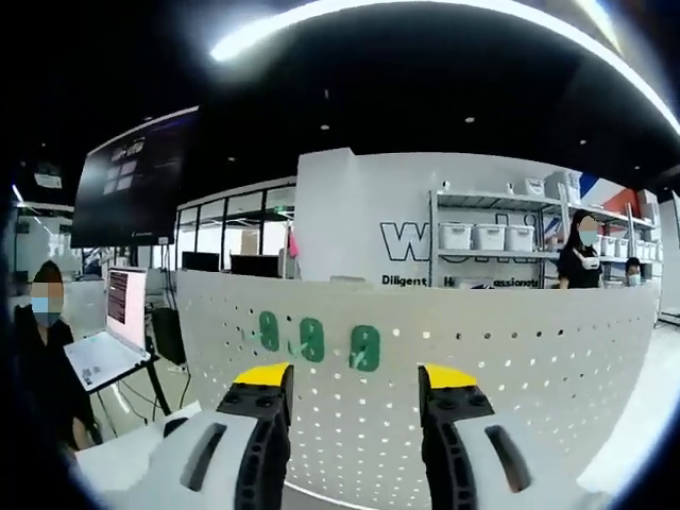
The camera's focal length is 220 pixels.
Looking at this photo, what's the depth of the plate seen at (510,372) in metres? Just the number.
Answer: 0.14
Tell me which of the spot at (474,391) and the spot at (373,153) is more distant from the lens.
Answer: spot at (373,153)
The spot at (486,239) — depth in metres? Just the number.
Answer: 1.86
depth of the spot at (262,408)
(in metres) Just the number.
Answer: 0.06
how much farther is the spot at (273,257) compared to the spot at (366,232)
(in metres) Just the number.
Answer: 0.60
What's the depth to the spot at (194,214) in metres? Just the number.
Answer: 4.24
